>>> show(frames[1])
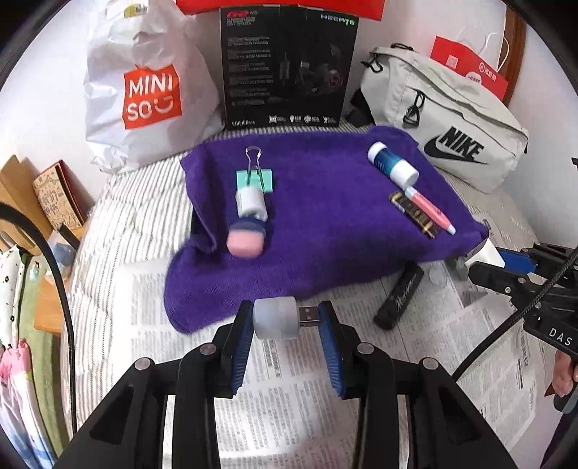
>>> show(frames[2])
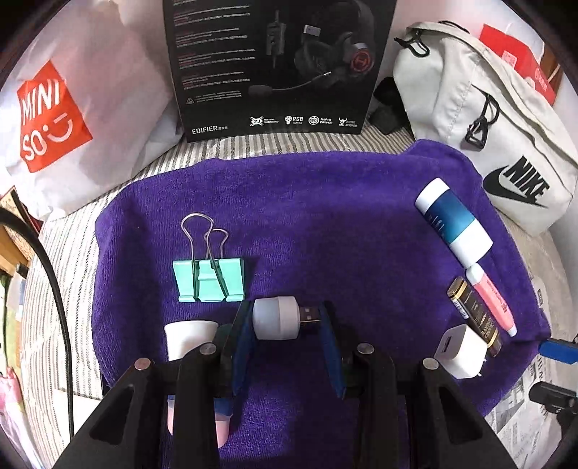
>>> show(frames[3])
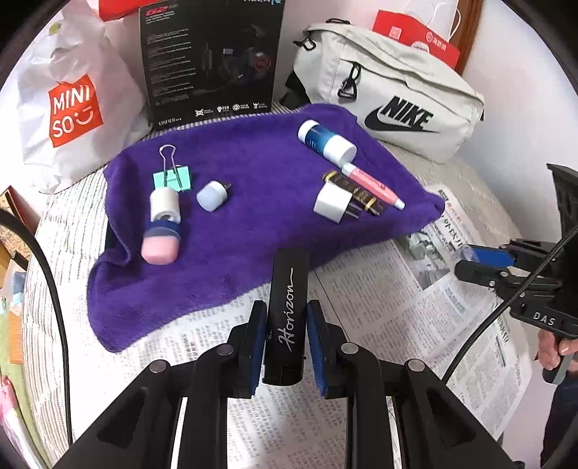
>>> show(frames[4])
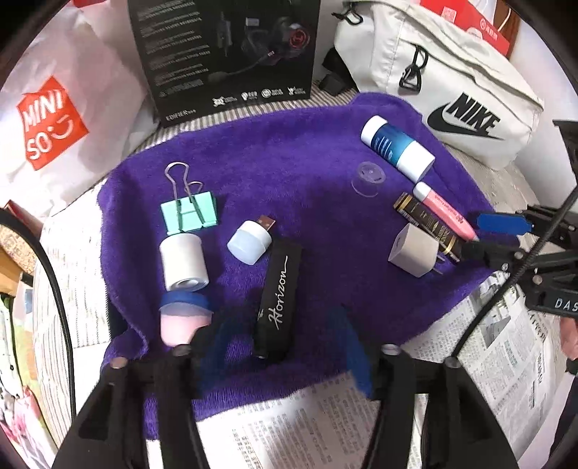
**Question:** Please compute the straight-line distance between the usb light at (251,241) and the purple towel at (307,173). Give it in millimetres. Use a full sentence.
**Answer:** Going straight from the usb light at (251,241) to the purple towel at (307,173) covers 92 millimeters.

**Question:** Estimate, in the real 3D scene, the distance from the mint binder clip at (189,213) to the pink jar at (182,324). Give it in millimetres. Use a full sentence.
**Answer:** The direct distance between the mint binder clip at (189,213) and the pink jar at (182,324) works out to 83 millimeters.

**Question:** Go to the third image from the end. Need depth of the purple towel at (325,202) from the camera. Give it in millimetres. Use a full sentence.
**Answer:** Relative to the camera, the purple towel at (325,202) sits at a depth of 168 millimeters.

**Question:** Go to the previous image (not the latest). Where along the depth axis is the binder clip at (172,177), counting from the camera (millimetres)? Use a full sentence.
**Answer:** The depth of the binder clip at (172,177) is 209 millimeters.

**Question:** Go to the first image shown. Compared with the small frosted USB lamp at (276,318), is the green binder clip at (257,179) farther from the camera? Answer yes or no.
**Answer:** yes

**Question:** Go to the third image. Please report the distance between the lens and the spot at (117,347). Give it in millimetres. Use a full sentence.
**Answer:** Relative to the camera, the spot at (117,347) sits at a depth of 129 millimeters.

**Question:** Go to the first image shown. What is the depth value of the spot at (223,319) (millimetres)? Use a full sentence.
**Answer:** Looking through the camera, the spot at (223,319) is about 179 millimeters away.

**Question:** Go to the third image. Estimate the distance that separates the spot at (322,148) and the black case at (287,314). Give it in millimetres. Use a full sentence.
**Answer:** Going straight from the spot at (322,148) to the black case at (287,314) covers 219 millimeters.

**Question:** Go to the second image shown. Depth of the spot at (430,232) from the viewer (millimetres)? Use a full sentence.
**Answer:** Relative to the camera, the spot at (430,232) sits at a depth of 163 millimeters.

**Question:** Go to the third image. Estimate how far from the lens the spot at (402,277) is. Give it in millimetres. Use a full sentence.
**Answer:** The scene depth at the spot at (402,277) is 198 millimeters.

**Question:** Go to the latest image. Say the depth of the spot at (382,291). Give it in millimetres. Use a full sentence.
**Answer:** The z-distance from the camera to the spot at (382,291) is 147 millimeters.

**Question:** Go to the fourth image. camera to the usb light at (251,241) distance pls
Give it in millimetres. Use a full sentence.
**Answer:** The usb light at (251,241) lies at roughly 139 millimeters from the camera.

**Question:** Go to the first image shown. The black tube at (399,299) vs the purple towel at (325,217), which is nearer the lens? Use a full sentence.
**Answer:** Between the purple towel at (325,217) and the black tube at (399,299), the nearer to the camera turns out to be the black tube.

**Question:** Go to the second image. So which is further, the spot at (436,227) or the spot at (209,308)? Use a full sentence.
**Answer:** Measured from the camera, the farther of the spot at (436,227) and the spot at (209,308) is the spot at (436,227).

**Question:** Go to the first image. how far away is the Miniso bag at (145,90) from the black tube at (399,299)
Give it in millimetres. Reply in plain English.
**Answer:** Straight-line distance, the black tube at (399,299) to the Miniso bag at (145,90): 377 millimeters.

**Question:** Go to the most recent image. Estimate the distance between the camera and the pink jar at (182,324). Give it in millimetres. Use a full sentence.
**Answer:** The scene depth at the pink jar at (182,324) is 118 millimeters.

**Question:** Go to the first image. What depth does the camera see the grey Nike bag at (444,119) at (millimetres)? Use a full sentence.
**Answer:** The distance between the camera and the grey Nike bag at (444,119) comes out to 253 millimeters.

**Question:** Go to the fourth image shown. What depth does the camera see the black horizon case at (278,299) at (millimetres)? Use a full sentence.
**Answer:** The range from the camera to the black horizon case at (278,299) is 132 millimeters.

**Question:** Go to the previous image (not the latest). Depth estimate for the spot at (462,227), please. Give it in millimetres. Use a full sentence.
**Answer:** The distance between the lens and the spot at (462,227) is 247 millimeters.

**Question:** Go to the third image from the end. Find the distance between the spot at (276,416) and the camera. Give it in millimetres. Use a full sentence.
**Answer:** The spot at (276,416) appears at a camera distance of 98 millimeters.

